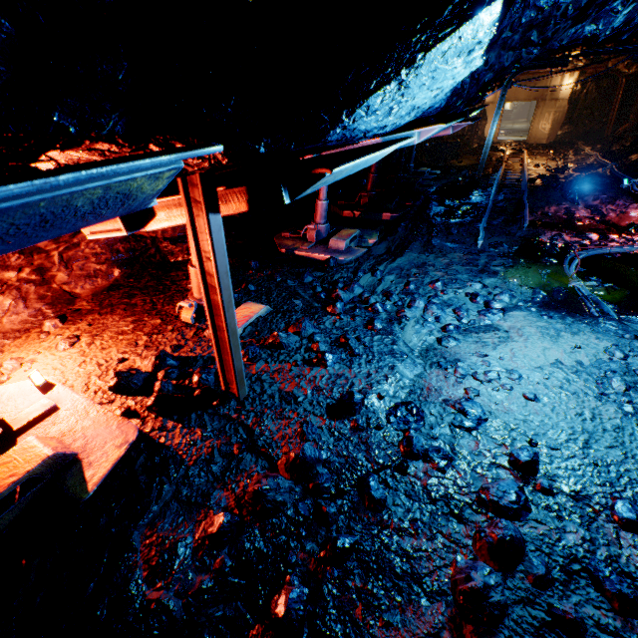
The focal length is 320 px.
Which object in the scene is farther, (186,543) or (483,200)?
(483,200)

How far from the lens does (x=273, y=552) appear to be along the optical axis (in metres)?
2.12

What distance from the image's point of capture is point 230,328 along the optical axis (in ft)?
8.47

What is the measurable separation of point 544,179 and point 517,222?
16.9ft

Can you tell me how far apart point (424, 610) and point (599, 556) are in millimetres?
1185

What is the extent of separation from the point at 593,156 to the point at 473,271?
1267 centimetres

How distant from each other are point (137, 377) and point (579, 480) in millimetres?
3948

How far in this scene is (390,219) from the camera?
819 centimetres

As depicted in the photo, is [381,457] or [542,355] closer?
[381,457]

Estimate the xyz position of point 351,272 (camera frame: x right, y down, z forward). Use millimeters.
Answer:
(575, -823, 5664)

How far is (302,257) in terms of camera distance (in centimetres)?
615

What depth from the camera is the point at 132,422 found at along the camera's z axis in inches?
112

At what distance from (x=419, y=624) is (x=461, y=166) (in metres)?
16.6

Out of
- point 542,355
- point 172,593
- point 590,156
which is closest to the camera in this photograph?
point 172,593

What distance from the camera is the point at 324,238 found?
6777mm

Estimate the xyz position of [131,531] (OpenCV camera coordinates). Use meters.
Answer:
(-1.25, 1.41, 2.12)

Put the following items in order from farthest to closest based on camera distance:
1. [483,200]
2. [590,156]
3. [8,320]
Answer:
1. [590,156]
2. [483,200]
3. [8,320]

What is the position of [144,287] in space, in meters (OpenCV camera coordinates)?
(-2.81, -0.50, 5.12)

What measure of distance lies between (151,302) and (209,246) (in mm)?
3059

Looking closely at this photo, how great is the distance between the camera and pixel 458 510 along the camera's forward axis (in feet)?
7.49

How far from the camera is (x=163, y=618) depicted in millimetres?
1792

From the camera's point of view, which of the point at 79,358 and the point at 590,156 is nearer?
the point at 79,358

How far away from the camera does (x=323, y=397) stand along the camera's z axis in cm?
313
